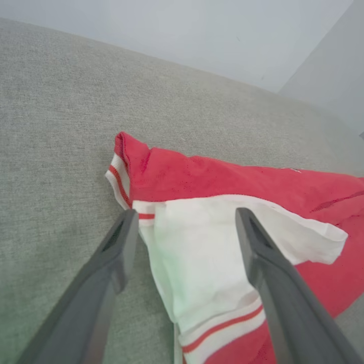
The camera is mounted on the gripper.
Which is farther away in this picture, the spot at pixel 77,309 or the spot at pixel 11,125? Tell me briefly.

Probably the spot at pixel 11,125.

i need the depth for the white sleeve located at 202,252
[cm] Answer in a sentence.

It's 15.2 cm away.

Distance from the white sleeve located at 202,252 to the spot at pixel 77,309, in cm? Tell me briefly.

Looks like 9.7 cm.

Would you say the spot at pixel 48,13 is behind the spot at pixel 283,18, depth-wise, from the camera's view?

no

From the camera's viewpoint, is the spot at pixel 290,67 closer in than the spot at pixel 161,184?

no

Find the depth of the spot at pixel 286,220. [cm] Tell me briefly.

18.7 cm from the camera.

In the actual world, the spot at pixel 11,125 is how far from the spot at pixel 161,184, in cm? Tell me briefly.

Roughly 10.8 cm.

